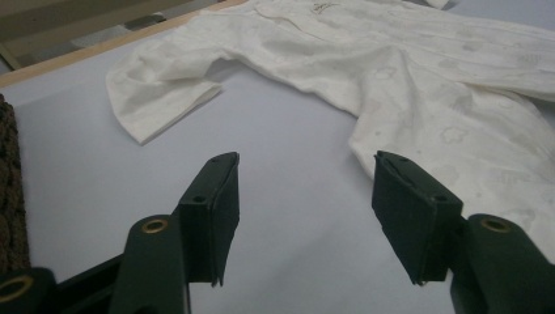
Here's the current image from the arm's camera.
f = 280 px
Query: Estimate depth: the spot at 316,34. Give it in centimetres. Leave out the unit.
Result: 32.0
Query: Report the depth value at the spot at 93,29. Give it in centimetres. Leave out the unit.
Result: 117.0
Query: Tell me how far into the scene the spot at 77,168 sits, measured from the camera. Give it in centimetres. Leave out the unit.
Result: 20.7
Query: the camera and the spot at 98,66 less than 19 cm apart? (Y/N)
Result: N
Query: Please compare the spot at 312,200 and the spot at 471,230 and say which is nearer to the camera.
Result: spot at 471,230
